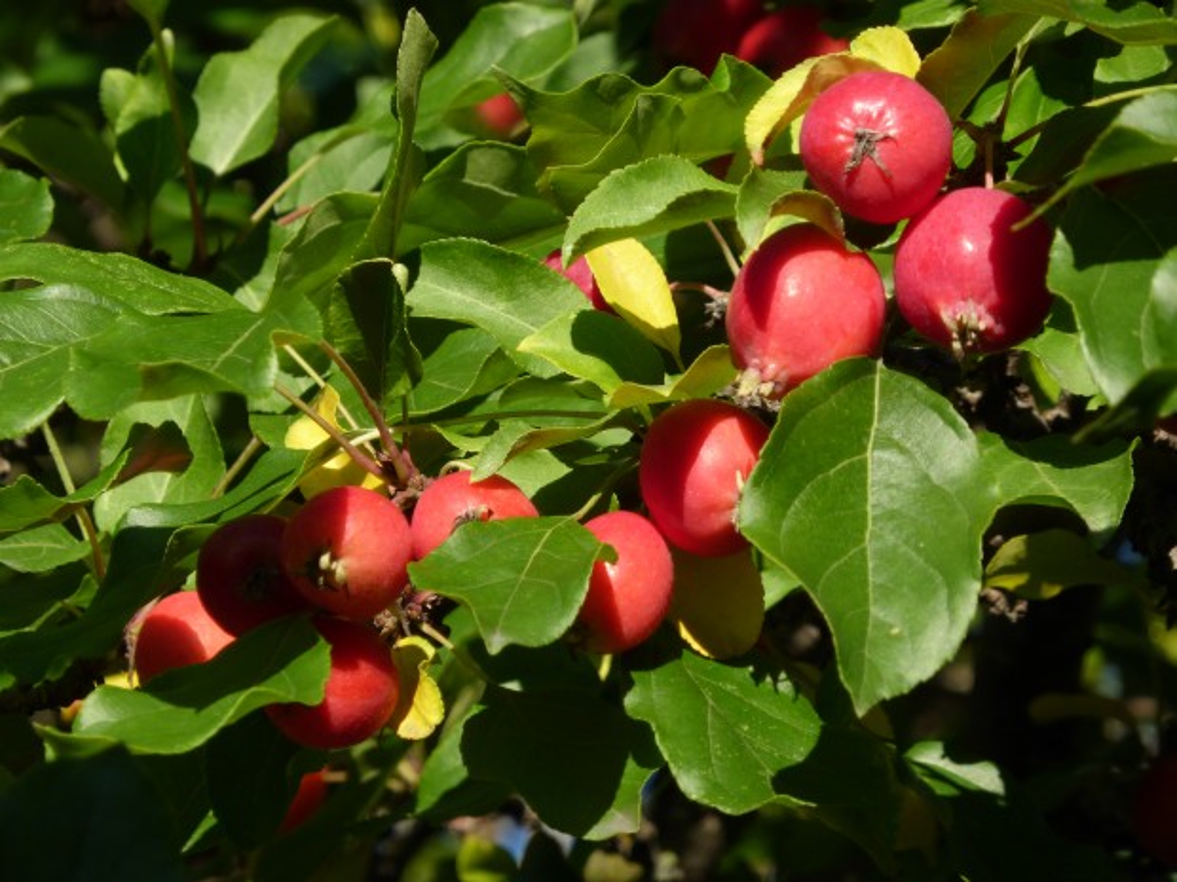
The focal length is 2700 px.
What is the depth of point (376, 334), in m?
0.52
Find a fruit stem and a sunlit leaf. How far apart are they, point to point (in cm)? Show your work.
Fruit stem: pixel (376, 418), depth: about 52.0 cm
Sunlit leaf: pixel (724, 729), depth: about 51.8 cm
Gap across the image: about 9.0 cm
Depth gap = 52.0 - 51.8 = 0.2 cm
Straight-line distance = sqrt(gap across the image^2 + depth gap^2) = sqrt(9.0^2 + 0.2^2) = 9.0 cm
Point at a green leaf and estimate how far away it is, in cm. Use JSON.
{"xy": [876, 518], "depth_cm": 46.9}
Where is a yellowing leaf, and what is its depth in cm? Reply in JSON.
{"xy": [821, 78], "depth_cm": 51.0}
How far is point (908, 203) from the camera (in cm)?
49.2
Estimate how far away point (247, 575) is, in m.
0.50
